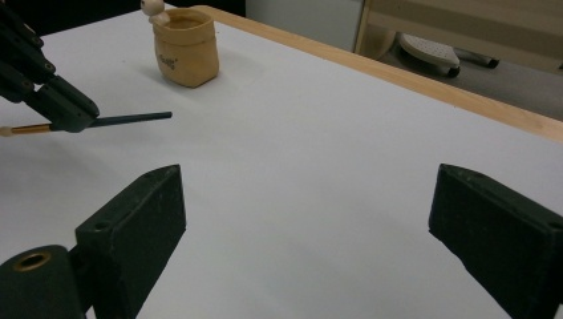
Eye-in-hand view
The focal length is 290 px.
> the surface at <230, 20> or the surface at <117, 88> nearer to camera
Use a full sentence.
Of the surface at <230, 20> and the surface at <117, 88>, the one in front from the camera's view is the surface at <117, 88>.
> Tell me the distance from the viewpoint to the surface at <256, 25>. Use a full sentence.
From the viewpoint of this photo, the surface at <256, 25> is 60.1 centimetres away.
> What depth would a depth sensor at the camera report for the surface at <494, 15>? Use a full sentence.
Looking through the camera, the surface at <494, 15> is about 108.8 centimetres away.
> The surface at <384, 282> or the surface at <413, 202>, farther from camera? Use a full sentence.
Between the surface at <384, 282> and the surface at <413, 202>, the more distant from the lens is the surface at <413, 202>.
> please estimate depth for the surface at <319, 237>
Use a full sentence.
The estimated depth of the surface at <319, 237> from the camera is 22.9 centimetres.
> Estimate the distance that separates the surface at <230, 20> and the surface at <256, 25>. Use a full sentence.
The actual distance between the surface at <230, 20> and the surface at <256, 25> is close to 6.2 centimetres.
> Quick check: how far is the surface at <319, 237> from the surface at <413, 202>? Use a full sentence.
The actual distance between the surface at <319, 237> and the surface at <413, 202> is close to 9.5 centimetres.
